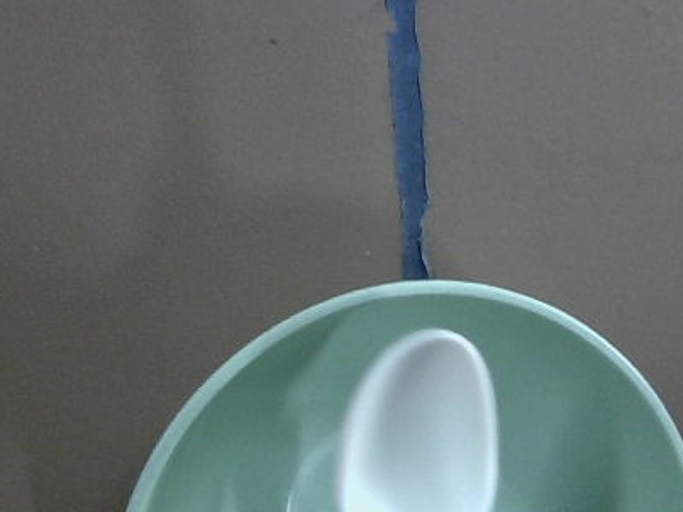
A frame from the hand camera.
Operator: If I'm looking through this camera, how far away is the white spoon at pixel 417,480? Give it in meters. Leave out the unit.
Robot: 0.173
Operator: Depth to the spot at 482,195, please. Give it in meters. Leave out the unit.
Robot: 0.230
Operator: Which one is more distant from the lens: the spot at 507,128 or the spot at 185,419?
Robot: spot at 507,128
